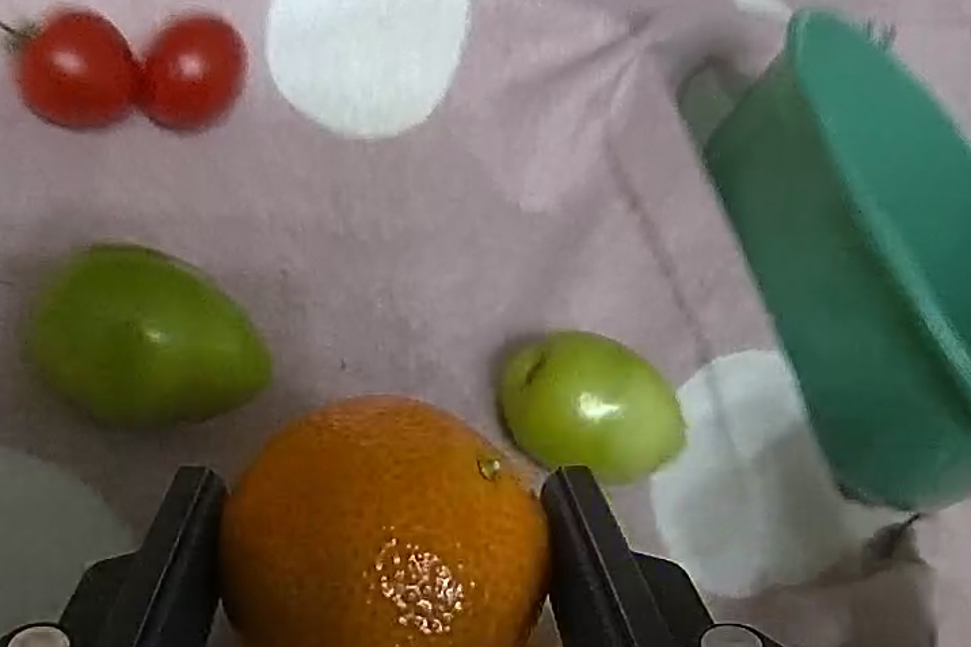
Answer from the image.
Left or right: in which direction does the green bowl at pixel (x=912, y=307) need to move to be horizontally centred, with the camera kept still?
Left.
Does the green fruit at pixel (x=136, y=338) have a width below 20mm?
Nope.
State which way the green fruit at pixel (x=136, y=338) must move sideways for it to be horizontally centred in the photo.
Right.
